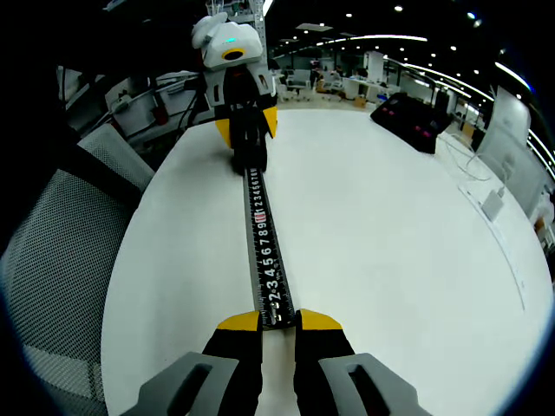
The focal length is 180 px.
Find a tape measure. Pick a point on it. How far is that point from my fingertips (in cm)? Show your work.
Where the fingertips would meet: pixel (285, 305), depth ≈ 12.5 cm
Tape measure: pixel (270, 286), depth ≈ 13.0 cm
Ahead = object depth - fingertip depth = 13.0 - 12.5 = 0.5 cm
Right of the fingertips ≈ -1.0 cm
Down from the fingertips ≈ -1.3 cm
Distance = sqrt(ahead^2 + right^2 + down^2) = sqrt(0.5^2 + (-1.0)^2 + (-1.3)^2) = 1.7 cm
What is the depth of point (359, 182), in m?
0.225
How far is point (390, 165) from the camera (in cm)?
25.5
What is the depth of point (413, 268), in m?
0.139
